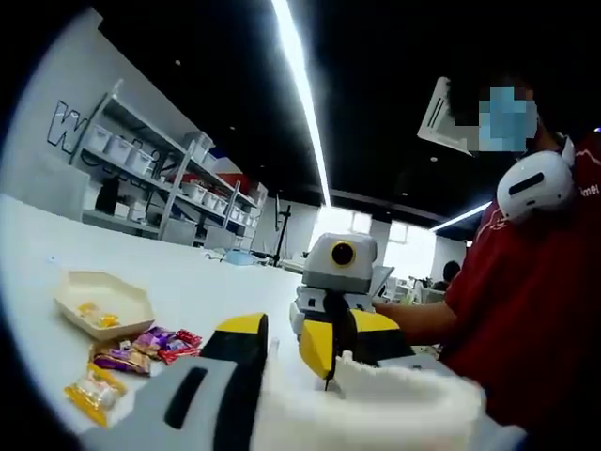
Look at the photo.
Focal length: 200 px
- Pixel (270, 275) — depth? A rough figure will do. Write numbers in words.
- One hundred thirty-four centimetres
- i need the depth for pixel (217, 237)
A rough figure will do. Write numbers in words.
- Two hundred seventy-four centimetres
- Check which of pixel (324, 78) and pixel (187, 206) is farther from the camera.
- Pixel (187, 206)
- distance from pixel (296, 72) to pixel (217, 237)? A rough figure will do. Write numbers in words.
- Two hundred forty centimetres
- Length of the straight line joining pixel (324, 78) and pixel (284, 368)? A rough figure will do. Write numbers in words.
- Two hundred forty-six centimetres
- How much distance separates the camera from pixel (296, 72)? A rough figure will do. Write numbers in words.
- One hundred fifty-two centimetres
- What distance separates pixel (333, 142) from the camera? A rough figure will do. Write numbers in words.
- Three hundred eight centimetres
